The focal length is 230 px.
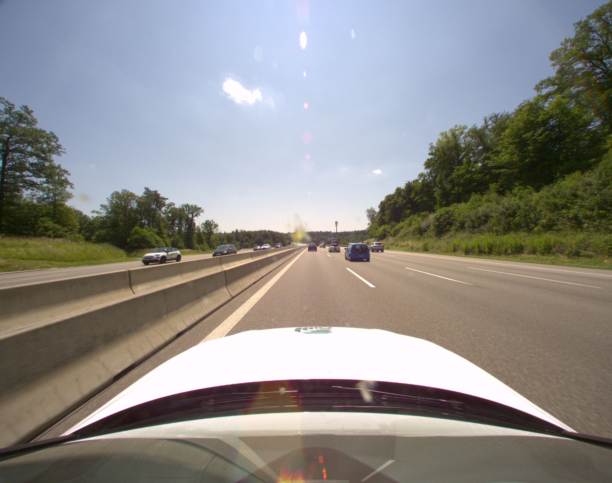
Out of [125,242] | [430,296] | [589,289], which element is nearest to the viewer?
[430,296]

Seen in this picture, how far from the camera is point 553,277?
9.38 m

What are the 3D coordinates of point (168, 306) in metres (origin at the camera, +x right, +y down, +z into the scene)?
(-2.36, 1.10, 3.81)

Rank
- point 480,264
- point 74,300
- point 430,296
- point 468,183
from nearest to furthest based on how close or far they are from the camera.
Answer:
1. point 74,300
2. point 430,296
3. point 480,264
4. point 468,183

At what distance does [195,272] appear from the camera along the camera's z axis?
9.36 meters

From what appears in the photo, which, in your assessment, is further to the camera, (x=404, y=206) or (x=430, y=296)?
(x=404, y=206)

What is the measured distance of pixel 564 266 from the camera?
14.1 meters

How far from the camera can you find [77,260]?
90.3ft

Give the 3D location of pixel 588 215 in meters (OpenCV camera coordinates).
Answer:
(21.90, -1.89, 18.01)

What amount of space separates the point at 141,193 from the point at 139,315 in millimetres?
88394

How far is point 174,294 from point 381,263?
46.0 feet

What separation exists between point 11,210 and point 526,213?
211 feet

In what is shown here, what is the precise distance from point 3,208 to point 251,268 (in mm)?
47013

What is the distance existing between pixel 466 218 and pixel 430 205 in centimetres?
2710

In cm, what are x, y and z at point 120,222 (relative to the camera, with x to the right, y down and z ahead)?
(-5974, -558, 7218)

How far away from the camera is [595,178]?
19.2 meters

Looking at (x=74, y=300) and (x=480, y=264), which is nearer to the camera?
(x=74, y=300)

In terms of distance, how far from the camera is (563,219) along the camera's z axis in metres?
19.7

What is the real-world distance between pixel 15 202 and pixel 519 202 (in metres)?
65.9

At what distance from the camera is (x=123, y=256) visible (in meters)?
38.6

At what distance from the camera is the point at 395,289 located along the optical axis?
7.26 m

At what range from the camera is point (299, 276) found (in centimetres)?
1014
